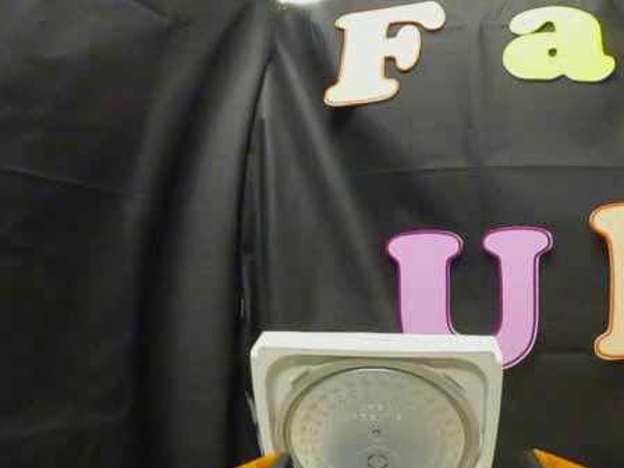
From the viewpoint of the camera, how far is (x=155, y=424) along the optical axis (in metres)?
0.67

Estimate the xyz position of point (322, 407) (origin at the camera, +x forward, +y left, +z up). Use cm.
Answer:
(39.2, -0.4, -18.5)

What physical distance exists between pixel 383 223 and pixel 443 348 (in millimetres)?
489

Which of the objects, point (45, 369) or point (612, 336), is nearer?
point (45, 369)

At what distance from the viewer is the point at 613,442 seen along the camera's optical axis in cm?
51.8

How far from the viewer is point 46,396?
1.587ft

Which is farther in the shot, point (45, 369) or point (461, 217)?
point (461, 217)

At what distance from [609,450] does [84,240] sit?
0.89 metres

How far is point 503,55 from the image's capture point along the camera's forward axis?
760 millimetres

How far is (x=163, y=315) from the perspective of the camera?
73.5 cm

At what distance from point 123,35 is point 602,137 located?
2.748 ft

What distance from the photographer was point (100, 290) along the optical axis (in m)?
0.61

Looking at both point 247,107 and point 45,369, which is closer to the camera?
point 45,369

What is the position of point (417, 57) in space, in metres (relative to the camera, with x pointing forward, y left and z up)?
(0.866, -0.206, 0.431)

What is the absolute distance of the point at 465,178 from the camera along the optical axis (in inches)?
29.48

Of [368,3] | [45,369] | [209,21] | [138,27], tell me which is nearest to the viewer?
[45,369]

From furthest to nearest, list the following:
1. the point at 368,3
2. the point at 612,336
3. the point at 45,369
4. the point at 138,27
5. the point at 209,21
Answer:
the point at 368,3 > the point at 209,21 > the point at 138,27 > the point at 612,336 > the point at 45,369

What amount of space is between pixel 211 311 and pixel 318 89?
0.58 m

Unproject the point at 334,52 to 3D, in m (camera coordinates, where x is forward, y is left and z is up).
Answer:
(0.975, -0.035, 0.486)

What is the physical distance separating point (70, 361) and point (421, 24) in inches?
38.96

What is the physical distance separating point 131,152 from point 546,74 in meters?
0.75

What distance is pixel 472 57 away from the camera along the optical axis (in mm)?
794

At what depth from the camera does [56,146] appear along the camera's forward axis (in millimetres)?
540
